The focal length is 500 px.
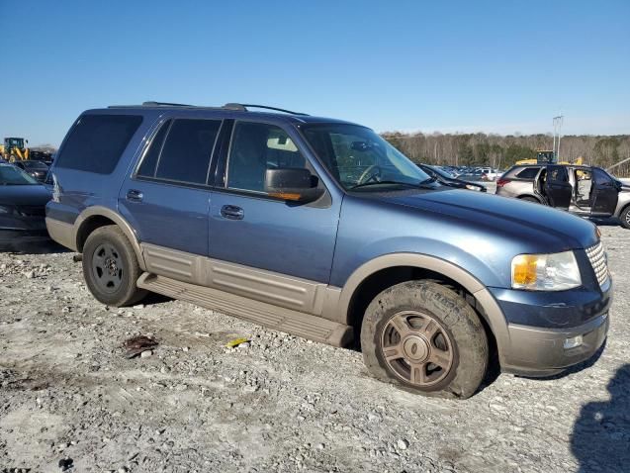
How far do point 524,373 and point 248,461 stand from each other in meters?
1.78

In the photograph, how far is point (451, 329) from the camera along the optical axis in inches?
127

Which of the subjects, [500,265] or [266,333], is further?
[266,333]

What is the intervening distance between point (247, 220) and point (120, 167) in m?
1.69

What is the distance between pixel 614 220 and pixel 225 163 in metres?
15.2

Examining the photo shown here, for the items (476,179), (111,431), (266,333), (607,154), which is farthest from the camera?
(607,154)

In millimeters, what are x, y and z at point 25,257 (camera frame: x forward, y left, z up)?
(7273, 4195, -307)

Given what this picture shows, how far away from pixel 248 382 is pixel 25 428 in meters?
1.36

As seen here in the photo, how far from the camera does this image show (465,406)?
3.30 meters

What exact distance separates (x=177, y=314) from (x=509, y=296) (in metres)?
3.21

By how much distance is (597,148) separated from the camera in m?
78.7

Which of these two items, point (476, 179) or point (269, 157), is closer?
point (269, 157)

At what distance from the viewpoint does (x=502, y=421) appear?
3.15 m

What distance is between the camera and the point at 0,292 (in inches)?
216

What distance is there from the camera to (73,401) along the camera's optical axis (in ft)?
10.4

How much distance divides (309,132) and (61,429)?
2647 millimetres

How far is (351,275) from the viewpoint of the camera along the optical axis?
11.4 ft

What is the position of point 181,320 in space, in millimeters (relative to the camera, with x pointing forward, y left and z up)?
(4790, 1274, -797)

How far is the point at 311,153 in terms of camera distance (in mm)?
3816

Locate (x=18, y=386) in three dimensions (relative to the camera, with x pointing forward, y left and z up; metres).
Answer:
(3.35, 1.98, -1.00)

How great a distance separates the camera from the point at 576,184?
13696 millimetres

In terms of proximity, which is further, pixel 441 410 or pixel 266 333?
pixel 266 333

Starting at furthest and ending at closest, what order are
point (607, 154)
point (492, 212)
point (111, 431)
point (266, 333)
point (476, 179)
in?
point (607, 154) > point (476, 179) > point (266, 333) > point (492, 212) > point (111, 431)
